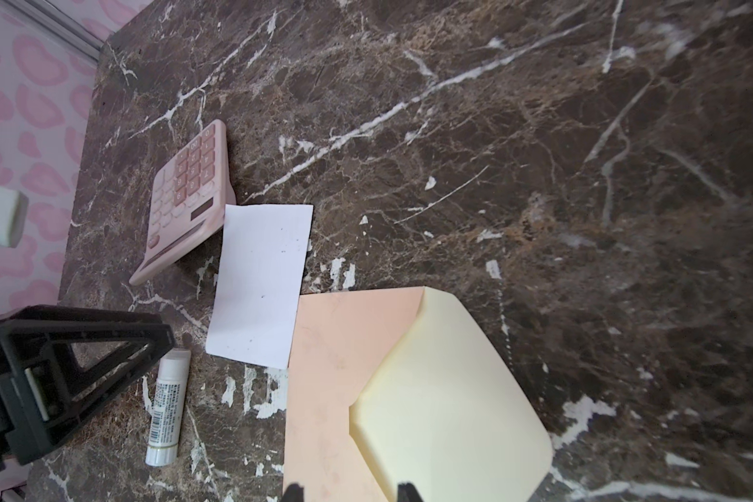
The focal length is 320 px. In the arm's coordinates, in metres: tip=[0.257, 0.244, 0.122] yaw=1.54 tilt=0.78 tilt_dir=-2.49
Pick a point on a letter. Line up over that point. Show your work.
Letter: pixel (260, 285)
Going straight down, the gripper lands at: (445, 401)
Gap right in the picture ≈ -0.150 m
Gap up in the picture ≈ 0.073 m
Picture right, in the arm's axes = (cos(yaw), sin(yaw)) = (cos(1.54), sin(1.54)) = (0.031, 1.000)
Picture up, in the arm's axes = (-sin(yaw), cos(yaw)) = (-1.000, 0.031)
Move = gap right * picture right + gap up * picture up = -0.150 * (0.031, 1.000) + 0.073 * (-1.000, 0.031) = (-0.078, -0.148) m
Goal = tip + move = (0.257, 0.244) + (-0.078, -0.148) = (0.179, 0.096) m
Length of the move = sqrt((-0.078)^2 + (-0.148)^2) = 0.167 m
Lined up before moving (within 0.02 m)? 0.167 >= 0.02, so no
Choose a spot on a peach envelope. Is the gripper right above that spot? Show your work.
Peach envelope: pixel (328, 390)
Going straight down, the gripper lands at: (445, 401)
Gap right in the picture ≈ -0.083 m
Gap up in the picture ≈ -0.002 m
Picture right, in the arm's axes = (cos(yaw), sin(yaw)) = (cos(1.54), sin(1.54)) = (0.031, 1.000)
Picture up, in the arm's axes = (-sin(yaw), cos(yaw)) = (-1.000, 0.031)
Move = gap right * picture right + gap up * picture up = -0.083 * (0.031, 1.000) + (-0.002) * (-1.000, 0.031) = (-0.001, -0.083) m
Goal = tip + move = (0.257, 0.244) + (-0.001, -0.083) = (0.256, 0.161) m
Length of the move = sqrt((-0.001)^2 + (-0.083)^2) = 0.083 m
Lined up (within 0.02 m)? 0.083 >= 0.02, so no
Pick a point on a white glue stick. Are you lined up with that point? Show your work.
White glue stick: pixel (168, 405)
Going straight down, the gripper lands at: (445, 401)
Gap right in the picture ≈ -0.245 m
Gap up in the picture ≈ -0.025 m
Picture right, in the arm's axes = (cos(yaw), sin(yaw)) = (cos(1.54), sin(1.54)) = (0.031, 1.000)
Picture up, in the arm's axes = (-sin(yaw), cos(yaw)) = (-1.000, 0.031)
Move = gap right * picture right + gap up * picture up = -0.245 * (0.031, 1.000) + (-0.025) * (-1.000, 0.031) = (0.017, -0.246) m
Goal = tip + move = (0.257, 0.244) + (0.017, -0.246) = (0.274, -0.002) m
Length of the move = sqrt(0.017^2 + (-0.246)^2) = 0.247 m
Lined up (within 0.02 m)? 0.247 >= 0.02, so no
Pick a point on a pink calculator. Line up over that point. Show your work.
Pink calculator: pixel (188, 200)
Going straight down, the gripper lands at: (445, 401)
Gap right in the picture ≈ -0.239 m
Gap up in the picture ≈ 0.157 m
Picture right, in the arm's axes = (cos(yaw), sin(yaw)) = (cos(1.54), sin(1.54)) = (0.031, 1.000)
Picture up, in the arm's axes = (-sin(yaw), cos(yaw)) = (-1.000, 0.031)
Move = gap right * picture right + gap up * picture up = -0.239 * (0.031, 1.000) + 0.157 * (-1.000, 0.031) = (-0.164, -0.234) m
Goal = tip + move = (0.257, 0.244) + (-0.164, -0.234) = (0.093, 0.010) m
Length of the move = sqrt((-0.164)^2 + (-0.234)^2) = 0.286 m
Lined up before moving (within 0.02 m)? 0.286 >= 0.02, so no
